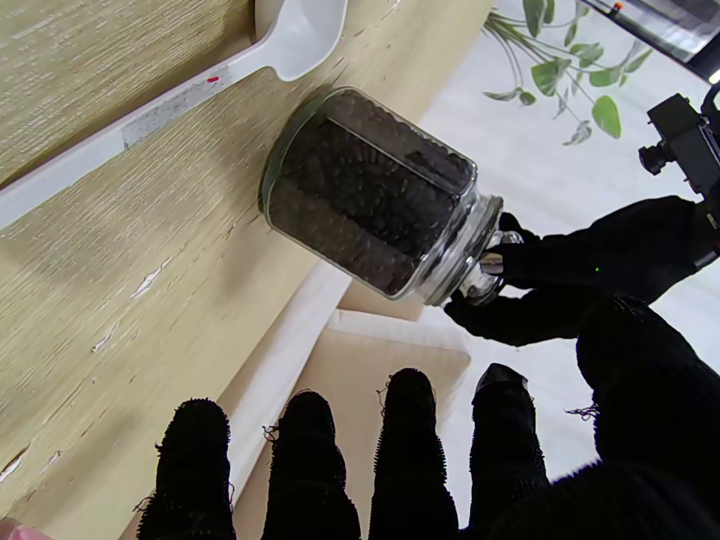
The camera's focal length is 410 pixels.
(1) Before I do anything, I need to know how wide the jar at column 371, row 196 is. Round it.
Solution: 15 centimeters.
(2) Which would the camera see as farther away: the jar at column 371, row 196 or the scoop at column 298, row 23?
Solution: The jar.
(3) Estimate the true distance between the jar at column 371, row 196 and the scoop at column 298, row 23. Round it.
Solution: 10 centimeters.
